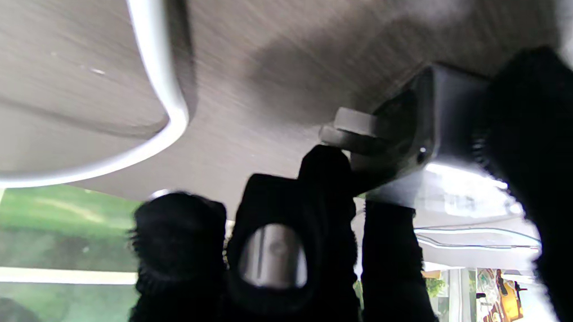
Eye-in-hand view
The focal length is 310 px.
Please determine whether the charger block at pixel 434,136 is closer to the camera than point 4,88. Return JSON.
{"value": true}

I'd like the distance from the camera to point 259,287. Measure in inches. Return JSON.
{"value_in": 2.5}

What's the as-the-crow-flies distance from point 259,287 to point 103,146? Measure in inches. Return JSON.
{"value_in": 5.1}

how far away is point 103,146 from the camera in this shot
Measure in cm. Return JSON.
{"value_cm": 15.4}

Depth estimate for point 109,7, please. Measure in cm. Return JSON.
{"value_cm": 7.0}

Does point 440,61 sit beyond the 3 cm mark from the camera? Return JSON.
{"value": true}

